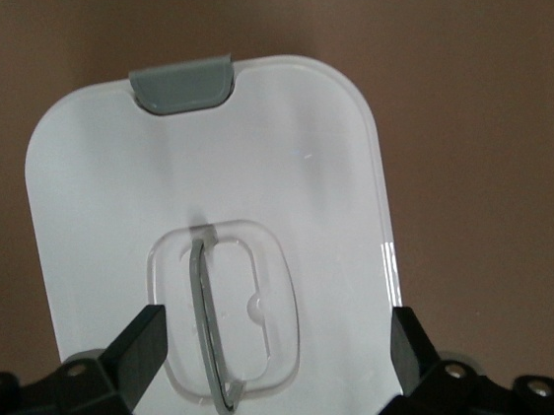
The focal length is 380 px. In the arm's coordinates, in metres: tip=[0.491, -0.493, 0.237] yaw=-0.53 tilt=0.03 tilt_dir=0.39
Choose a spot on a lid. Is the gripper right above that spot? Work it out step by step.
Lid: at (233, 210)
Going straight down, the gripper lands at: (284, 268)
Gap right in the image ~ -0.033 m
Gap up in the image ~ 0.040 m
Image right, in the arm's axes = (cos(yaw), sin(yaw)) = (cos(-0.53), sin(-0.53)) = (0.863, -0.506)
Image up, in the arm's axes = (-sin(yaw), cos(yaw)) = (0.506, 0.863)
Move = gap right * image right + gap up * image up = -0.033 * (0.863, -0.506) + 0.040 * (0.506, 0.863) = (-0.008, 0.051) m
Target = tip + move = (0.491, -0.493) + (-0.008, 0.051) = (0.483, -0.442) m
Length of the move = sqrt((-0.008)**2 + 0.051**2) = 0.052 m
Lined up (within 0.02 m)? 0.052 >= 0.02, so no
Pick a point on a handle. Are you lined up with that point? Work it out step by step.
Handle: at (226, 399)
Going straight down, the gripper lands at: (284, 268)
Gap right in the image ~ -0.042 m
Gap up in the image ~ -0.089 m
Image right, in the arm's axes = (cos(yaw), sin(yaw)) = (cos(-0.53), sin(-0.53)) = (0.863, -0.506)
Image up, in the arm's axes = (-sin(yaw), cos(yaw)) = (0.506, 0.863)
Move = gap right * image right + gap up * image up = -0.042 * (0.863, -0.506) + (-0.089) * (0.506, 0.863) = (-0.081, -0.056) m
Target = tip + move = (0.491, -0.493) + (-0.081, -0.056) = (0.410, -0.549) m
Length of the move = sqrt((-0.081)**2 + (-0.056)**2) = 0.098 m
Lined up (within 0.02 m)? 0.098 >= 0.02, so no
